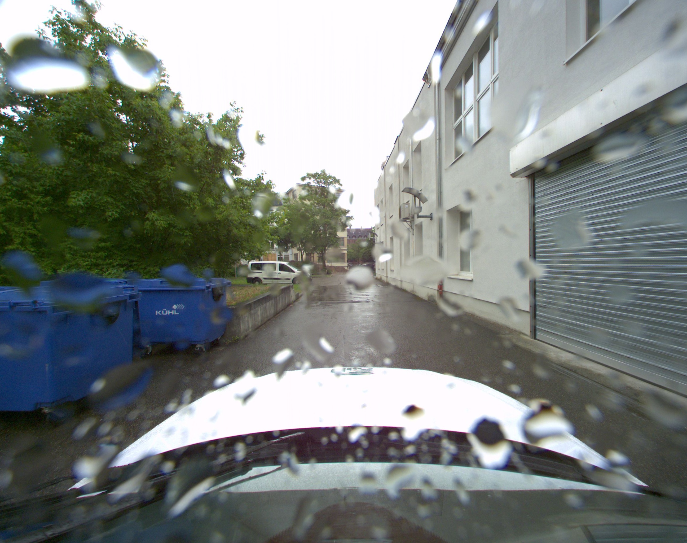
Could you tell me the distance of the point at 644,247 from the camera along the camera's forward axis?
10.4 feet

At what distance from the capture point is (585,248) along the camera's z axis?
396 centimetres

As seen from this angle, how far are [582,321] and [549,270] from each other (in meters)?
1.00

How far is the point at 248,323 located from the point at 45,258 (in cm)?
563

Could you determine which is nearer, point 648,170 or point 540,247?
point 648,170

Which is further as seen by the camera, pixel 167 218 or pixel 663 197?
pixel 167 218

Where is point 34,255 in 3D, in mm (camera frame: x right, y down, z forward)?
(-7693, -348, 6293)

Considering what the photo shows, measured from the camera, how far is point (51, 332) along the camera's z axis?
245 cm

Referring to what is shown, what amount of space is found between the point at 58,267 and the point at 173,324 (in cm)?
488

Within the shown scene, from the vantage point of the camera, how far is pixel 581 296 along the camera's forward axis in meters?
4.06

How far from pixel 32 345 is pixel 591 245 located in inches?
270

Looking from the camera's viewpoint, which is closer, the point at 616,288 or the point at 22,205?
the point at 616,288

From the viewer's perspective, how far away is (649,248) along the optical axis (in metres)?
3.15

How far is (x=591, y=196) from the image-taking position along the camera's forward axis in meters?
3.84

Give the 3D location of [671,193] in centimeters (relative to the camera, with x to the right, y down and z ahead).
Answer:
(368, -86, 292)

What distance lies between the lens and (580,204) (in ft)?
13.2

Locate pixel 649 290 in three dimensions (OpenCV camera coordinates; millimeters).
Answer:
(3710, 253, 3166)

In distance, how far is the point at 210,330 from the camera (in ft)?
14.8

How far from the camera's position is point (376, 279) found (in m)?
23.8

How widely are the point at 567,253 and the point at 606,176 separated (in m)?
1.21

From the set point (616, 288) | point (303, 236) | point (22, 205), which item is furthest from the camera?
point (303, 236)

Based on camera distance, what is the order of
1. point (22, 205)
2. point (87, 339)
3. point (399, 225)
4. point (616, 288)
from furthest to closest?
point (399, 225), point (22, 205), point (616, 288), point (87, 339)

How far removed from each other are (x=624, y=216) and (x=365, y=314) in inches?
232
